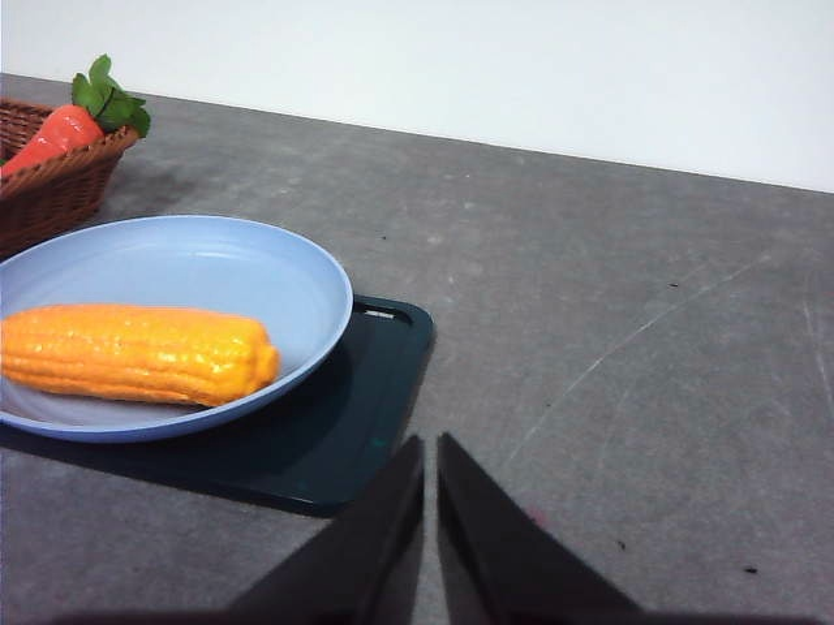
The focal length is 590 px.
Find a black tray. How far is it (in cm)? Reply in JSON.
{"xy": [302, 455], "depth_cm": 26.9}
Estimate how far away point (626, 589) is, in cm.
23.2
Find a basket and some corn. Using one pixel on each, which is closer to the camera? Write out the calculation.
Basket: at (50, 195), depth: about 39.3 cm
Corn: at (97, 350), depth: about 25.9 cm
Depths: 25.9 < 39.3
Answer: corn
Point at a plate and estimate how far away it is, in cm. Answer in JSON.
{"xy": [248, 267], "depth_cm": 38.1}
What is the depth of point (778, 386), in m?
0.352
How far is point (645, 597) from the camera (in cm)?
23.0
